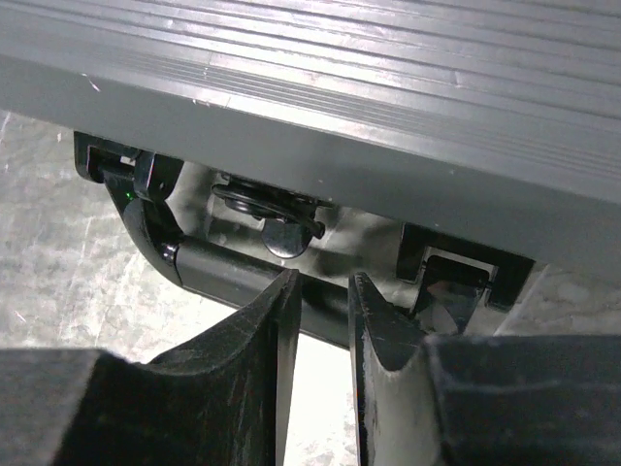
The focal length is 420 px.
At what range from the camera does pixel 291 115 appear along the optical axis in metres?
0.08

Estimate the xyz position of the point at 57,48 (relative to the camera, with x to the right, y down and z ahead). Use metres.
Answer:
(-0.053, -0.039, 0.092)

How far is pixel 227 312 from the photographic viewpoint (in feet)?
0.63

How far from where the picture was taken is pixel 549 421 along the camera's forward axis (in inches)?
1.14

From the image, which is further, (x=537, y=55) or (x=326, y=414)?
(x=326, y=414)

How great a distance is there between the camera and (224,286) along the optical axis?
6.70 inches

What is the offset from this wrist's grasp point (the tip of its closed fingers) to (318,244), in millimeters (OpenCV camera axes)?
(-1, -13, 27)

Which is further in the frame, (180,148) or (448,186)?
(180,148)

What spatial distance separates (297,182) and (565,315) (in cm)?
12.0

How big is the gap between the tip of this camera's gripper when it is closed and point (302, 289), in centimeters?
1.0

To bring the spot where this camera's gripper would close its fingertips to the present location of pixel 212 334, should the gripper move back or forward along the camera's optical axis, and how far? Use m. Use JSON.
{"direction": "back", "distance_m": 0.059}

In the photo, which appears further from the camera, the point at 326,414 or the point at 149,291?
the point at 149,291

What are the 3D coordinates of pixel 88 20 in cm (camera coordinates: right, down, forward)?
(-4.6, -4.4, 9.0)

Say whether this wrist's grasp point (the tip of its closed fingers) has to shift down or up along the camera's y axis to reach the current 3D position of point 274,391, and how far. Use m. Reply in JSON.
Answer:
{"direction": "down", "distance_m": 0.018}

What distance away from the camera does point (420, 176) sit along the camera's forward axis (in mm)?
72

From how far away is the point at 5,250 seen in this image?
0.771 feet

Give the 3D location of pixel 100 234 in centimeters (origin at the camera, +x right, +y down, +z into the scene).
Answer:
(-10.3, 0.1, 21.4)

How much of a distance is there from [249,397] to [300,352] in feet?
0.36

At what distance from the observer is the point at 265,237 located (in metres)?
0.15

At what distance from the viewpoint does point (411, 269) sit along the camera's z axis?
0.12 metres

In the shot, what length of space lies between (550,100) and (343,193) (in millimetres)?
40

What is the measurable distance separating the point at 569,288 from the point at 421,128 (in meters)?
0.12

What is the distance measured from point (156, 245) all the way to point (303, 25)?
0.396ft

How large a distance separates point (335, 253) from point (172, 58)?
10.8 cm

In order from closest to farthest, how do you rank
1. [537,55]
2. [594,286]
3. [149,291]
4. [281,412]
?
[537,55], [281,412], [594,286], [149,291]

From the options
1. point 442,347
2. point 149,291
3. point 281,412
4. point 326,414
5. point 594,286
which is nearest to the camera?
point 442,347

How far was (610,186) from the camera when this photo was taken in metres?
0.06
